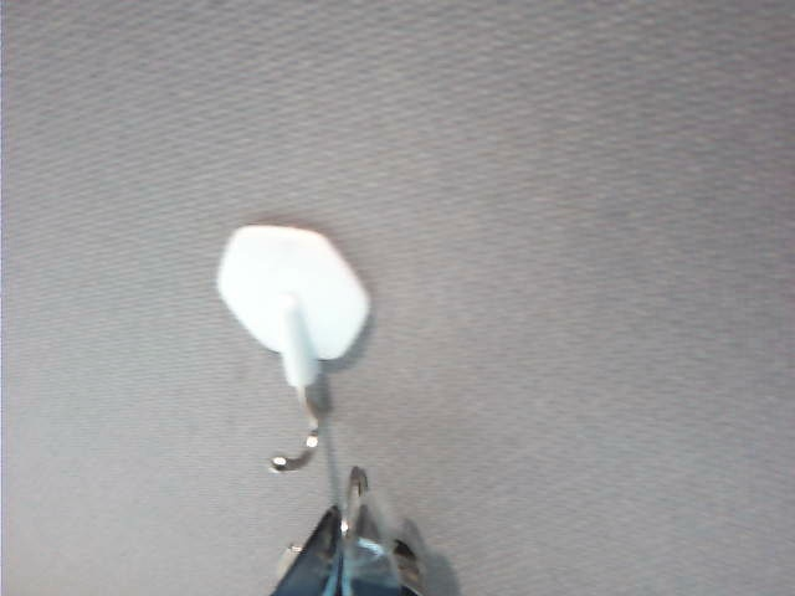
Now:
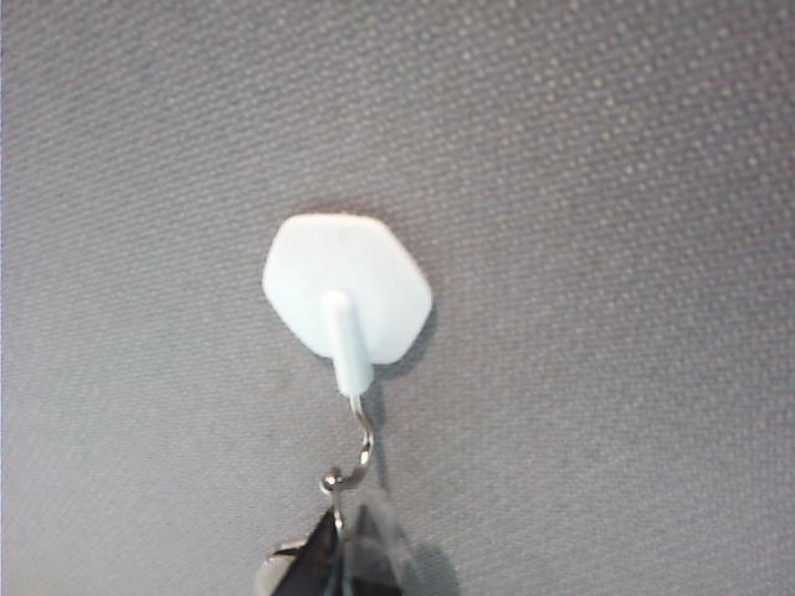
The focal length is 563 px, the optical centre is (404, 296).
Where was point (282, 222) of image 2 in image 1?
[234, 231]
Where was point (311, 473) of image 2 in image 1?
[267, 456]
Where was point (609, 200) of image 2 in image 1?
[515, 225]
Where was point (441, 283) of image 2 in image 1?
[377, 290]
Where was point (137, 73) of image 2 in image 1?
[101, 95]
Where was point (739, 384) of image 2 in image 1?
[631, 385]
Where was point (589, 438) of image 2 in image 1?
[508, 428]
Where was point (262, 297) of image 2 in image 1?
[217, 296]
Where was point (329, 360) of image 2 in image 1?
[280, 355]
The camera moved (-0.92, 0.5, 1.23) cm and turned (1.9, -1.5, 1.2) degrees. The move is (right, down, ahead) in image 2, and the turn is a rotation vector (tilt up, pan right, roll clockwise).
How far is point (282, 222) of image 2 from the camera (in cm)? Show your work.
Same point in image 1: (234, 231)
Lens distortion: small
Corrected for the turn = (234, 231) rotated by (-1.9, 1.5, -1.2) degrees = (249, 254)
Disparity in x = 249 - 282 = -33 px
Pixels from centre = 249 - 404 = -155 px
Depth = (focal length * move right - pixels from centre * move ahead) / disparity = (563 * (-0.92) - (-155) * 1.23) / (-33) = (-517.96 - (-190.65)) / (-33) = -327.31 / (-33) = 9.9 cm
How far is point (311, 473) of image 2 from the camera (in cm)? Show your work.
Same point in image 1: (267, 456)
Lens distortion: small
Corrected for the turn = (267, 456) rotated by (-1.9, 1.5, -1.2) degrees = (285, 478)
Disparity in x = 285 - 311 = -26 px
Pixels from centre = 285 - 404 = -119 px
Depth = (focal length * move right - pixels from centre * move ahead) / disparity = (563 * (-0.92) - (-119) * 1.23) / (-26) = (-517.96 - (-146.37)) / (-26) = -371.59 / (-26) = 14.3 cm
